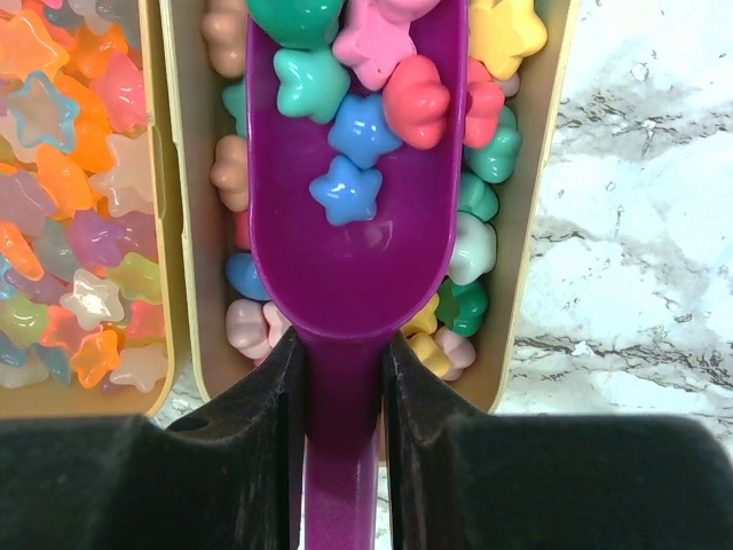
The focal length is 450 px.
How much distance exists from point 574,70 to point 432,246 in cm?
8.5

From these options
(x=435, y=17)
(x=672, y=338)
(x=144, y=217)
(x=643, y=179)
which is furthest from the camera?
(x=672, y=338)

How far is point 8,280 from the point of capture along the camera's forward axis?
6.04 inches

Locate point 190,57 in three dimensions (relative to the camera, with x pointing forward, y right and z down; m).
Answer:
(0.120, -0.048, -0.059)

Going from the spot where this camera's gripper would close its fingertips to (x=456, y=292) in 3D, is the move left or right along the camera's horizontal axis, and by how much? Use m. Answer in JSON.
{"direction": "right", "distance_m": 0.036}

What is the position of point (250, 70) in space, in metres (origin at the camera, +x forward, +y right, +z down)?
(0.121, -0.032, -0.056)

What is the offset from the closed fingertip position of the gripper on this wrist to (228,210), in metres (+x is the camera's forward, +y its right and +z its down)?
(0.005, -0.043, -0.043)

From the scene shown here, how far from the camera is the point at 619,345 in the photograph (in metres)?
0.192

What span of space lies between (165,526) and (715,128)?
7.95 inches

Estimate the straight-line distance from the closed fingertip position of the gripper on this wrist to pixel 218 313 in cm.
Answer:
4.8

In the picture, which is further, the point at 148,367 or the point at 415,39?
the point at 148,367

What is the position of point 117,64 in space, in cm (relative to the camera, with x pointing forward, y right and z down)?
(12.7, -7.2, -6.1)

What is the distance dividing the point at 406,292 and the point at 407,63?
63 mm

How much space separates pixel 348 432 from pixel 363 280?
0.045 m

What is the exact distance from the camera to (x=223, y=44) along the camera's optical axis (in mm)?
125

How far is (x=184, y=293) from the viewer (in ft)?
0.464

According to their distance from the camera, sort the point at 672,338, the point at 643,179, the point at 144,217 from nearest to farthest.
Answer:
the point at 144,217 → the point at 643,179 → the point at 672,338

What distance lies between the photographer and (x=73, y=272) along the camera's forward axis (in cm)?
15.2

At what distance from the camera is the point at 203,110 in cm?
13.0

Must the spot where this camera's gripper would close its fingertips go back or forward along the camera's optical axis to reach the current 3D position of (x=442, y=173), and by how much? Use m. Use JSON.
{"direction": "back", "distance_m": 0.023}

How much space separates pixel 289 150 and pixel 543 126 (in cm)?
7.2

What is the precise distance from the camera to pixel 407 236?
0.454 ft

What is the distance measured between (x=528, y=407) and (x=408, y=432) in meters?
0.151

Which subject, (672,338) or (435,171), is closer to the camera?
(435,171)

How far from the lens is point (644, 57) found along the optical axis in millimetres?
152

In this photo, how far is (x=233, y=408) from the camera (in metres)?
0.085

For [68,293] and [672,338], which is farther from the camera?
[672,338]
